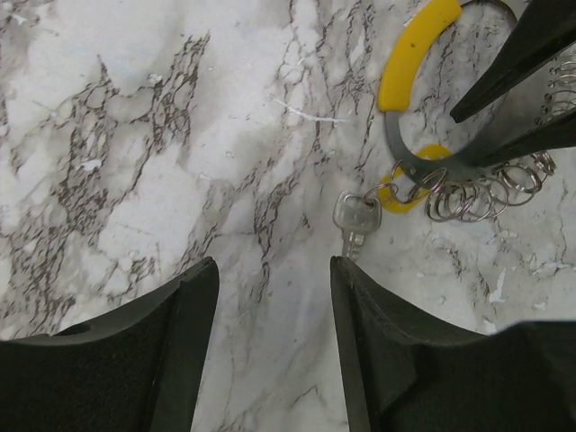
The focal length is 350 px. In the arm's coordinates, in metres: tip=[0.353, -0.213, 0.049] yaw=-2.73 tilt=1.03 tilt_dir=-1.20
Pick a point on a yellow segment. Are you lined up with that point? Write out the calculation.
Yellow segment: at (438, 13)
Going straight down, the gripper lands at: (272, 266)
Gap right in the picture ≈ 0.094 m
Gap up in the picture ≈ 0.143 m
Picture right, in the arm's axes = (cos(yaw), sin(yaw)) = (cos(-2.73), sin(-2.73)) = (-0.916, -0.400)
Picture up, in the arm's axes = (-sin(yaw), cos(yaw)) = (0.400, -0.916)
Move = gap right × picture right + gap up × picture up = 0.094 × (-0.916, -0.400) + 0.143 × (0.400, -0.916) = (-0.029, -0.169) m
Goal = tip + move = (0.353, -0.213) + (-0.029, -0.169) = (0.324, -0.382) m
Length of the move = √((-0.029)² + (-0.169)²) = 0.171 m
Lined up (within 0.02 m)? 0.171 ≥ 0.02, so no
